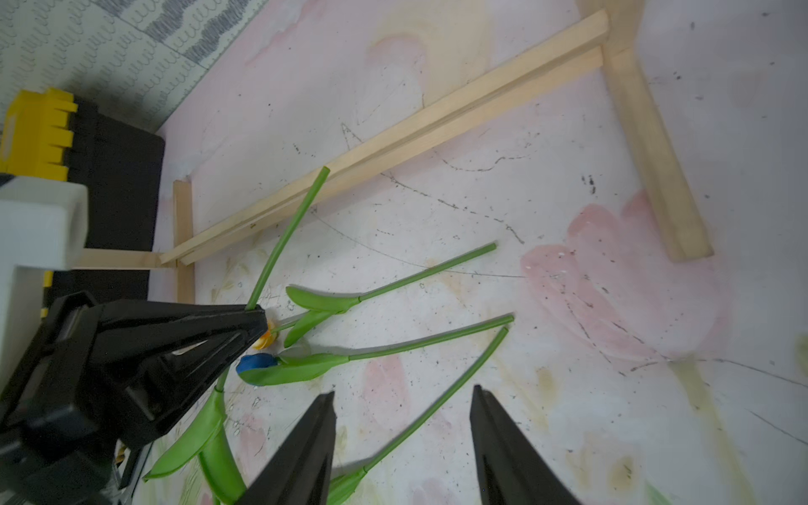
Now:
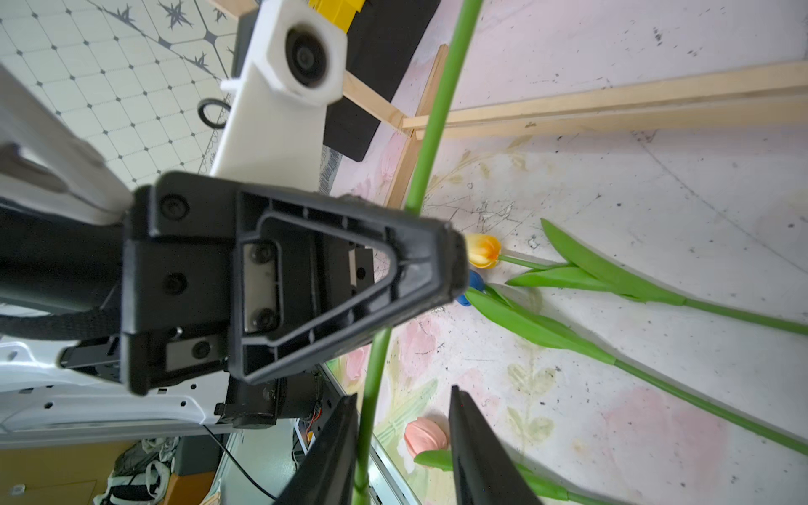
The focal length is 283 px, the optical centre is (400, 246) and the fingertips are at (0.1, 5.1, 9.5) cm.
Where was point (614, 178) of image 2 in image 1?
[310, 240]
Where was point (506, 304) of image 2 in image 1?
[287, 363]
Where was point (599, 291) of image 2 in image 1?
[329, 317]
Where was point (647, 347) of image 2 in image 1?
[360, 336]
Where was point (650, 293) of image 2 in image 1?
[346, 304]
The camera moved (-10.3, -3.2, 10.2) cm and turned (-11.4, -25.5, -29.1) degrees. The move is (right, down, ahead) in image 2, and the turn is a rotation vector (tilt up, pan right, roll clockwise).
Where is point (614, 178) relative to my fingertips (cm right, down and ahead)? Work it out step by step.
Same point in image 1: (310, 240)
Lens distortion: small
Without the rotation = (310, 240) rotated by (11.4, 25.5, 29.1) degrees = (462, 174)
Parallax in x = 462 - 614 = -152 px
Pixels from centre = 462 - 400 = 62 px
Depth = (focal length × move right - pixels from centre × move ahead) / parallax = (283 × (-10.3) - 62 × 10.2) / (-152) = (-2914.9 - 632.4) / (-152) = -3547.3 / (-152) = 23.3 cm
Right of the camera ≈ 17.7 cm
Down from the camera ≈ -5.3 cm
From the fingertips = (right, down, depth) - fingertips = (17.7, -5.3, 23.3) - (0.1, 5.1, 9.5) = (17.6, -10.4, 13.8) cm
Would the fingertips close on that exact spot? no
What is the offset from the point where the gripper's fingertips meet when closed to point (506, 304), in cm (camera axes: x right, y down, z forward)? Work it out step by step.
Same point in image 1: (287, 363)
Lens distortion: small
Without the rotation = (287, 363) rotated by (11.4, 25.5, 29.1) degrees = (393, 265)
Parallax in x = 393 - 506 = -113 px
Pixels from centre = 393 - 400 = -7 px
Depth = (focal length × move right - pixels from centre × move ahead) / parallax = (283 × (-10.3) - (-7) × 10.2) / (-113) = (-2914.9 - (-71.4)) / (-113) = -2843.5 / (-113) = 25.2 cm
Right of the camera ≈ 9.5 cm
Down from the camera ≈ 4.8 cm
From the fingertips = (right, down, depth) - fingertips = (9.5, 4.8, 25.2) - (0.1, 5.1, 9.5) = (9.4, -0.3, 15.7) cm
Would the fingertips close on that exact spot? no
